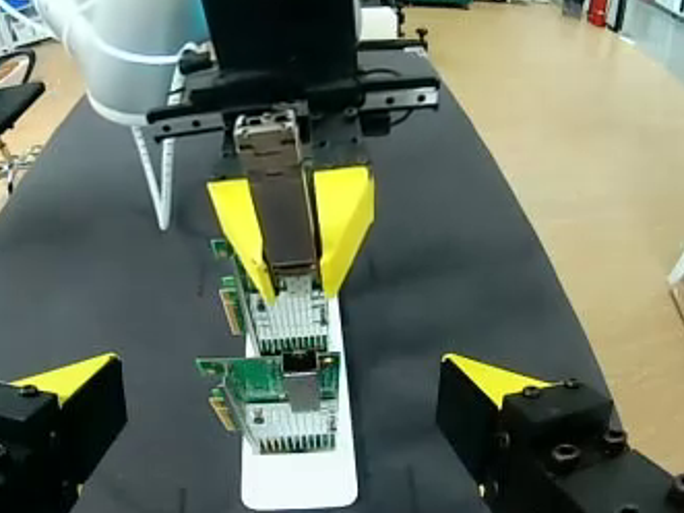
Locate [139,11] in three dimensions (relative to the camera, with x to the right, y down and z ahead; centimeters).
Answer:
(-14.2, -17.3, 25.1)

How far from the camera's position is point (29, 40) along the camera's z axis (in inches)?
132.50

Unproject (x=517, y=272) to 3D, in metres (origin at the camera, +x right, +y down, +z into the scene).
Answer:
(0.172, 0.018, 0.405)

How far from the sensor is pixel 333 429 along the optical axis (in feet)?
0.798

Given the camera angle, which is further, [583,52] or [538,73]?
[583,52]

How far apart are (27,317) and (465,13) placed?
3.758 meters

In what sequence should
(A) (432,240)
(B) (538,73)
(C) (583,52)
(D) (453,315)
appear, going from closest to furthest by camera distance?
(D) (453,315) < (A) (432,240) < (B) (538,73) < (C) (583,52)

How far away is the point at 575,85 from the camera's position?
7.426ft

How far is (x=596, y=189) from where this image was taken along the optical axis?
5.292 ft

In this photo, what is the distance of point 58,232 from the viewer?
456 millimetres

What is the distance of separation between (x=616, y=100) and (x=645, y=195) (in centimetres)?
93.9

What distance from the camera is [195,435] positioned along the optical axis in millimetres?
302

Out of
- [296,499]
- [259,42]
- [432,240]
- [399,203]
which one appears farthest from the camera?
[399,203]

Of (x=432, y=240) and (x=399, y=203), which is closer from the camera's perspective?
(x=432, y=240)

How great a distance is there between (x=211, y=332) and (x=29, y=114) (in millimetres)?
2922

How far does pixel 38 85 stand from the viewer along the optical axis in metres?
1.503

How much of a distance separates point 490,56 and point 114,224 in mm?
2695

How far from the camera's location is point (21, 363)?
330 mm

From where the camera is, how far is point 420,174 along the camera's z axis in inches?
20.08

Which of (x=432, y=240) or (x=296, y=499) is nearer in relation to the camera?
(x=296, y=499)

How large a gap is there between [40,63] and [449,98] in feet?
13.215

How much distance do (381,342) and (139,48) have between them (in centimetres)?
30.3

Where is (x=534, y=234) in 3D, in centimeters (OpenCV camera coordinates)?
(20.6, -1.9, 43.7)
